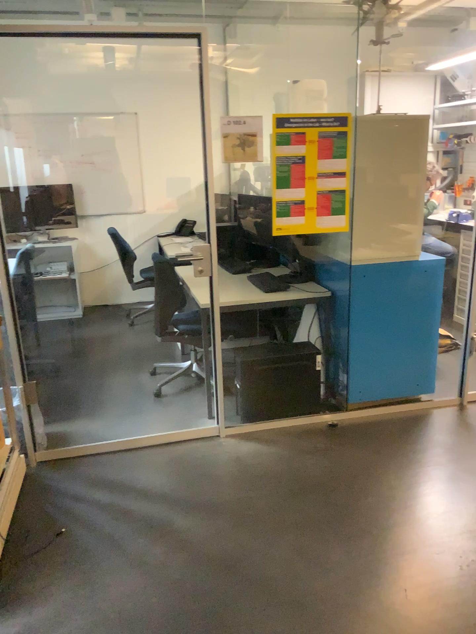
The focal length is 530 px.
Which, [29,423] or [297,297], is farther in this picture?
[297,297]

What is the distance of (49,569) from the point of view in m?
2.04

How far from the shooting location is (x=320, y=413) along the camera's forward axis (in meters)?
3.12

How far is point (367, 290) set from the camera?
9.90ft

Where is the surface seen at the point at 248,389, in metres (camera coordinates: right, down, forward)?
(0.06, 0.45, 3.03)

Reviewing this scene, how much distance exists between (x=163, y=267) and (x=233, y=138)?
112cm

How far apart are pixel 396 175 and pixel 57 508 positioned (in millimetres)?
2390

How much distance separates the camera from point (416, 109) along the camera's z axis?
109 inches

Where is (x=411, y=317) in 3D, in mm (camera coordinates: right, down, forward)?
(1036, 41, 3123)

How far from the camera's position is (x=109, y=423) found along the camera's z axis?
3.16m

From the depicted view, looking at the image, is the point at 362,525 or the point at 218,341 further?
the point at 218,341

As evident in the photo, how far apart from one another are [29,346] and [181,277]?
1.82 metres

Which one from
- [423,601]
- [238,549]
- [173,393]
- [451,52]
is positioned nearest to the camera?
[423,601]

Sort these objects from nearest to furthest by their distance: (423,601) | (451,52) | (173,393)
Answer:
1. (423,601)
2. (451,52)
3. (173,393)

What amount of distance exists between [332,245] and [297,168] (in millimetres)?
574

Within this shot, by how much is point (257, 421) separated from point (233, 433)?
177 mm

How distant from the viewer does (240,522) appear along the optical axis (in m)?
2.26

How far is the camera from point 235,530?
7.26 ft

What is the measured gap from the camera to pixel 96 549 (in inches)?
83.7

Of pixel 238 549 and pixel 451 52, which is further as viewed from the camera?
pixel 451 52

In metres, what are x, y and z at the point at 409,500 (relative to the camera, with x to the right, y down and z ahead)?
(0.77, 0.85, 2.36)

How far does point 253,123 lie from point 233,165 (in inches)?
8.7

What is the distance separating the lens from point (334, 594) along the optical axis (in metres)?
1.87
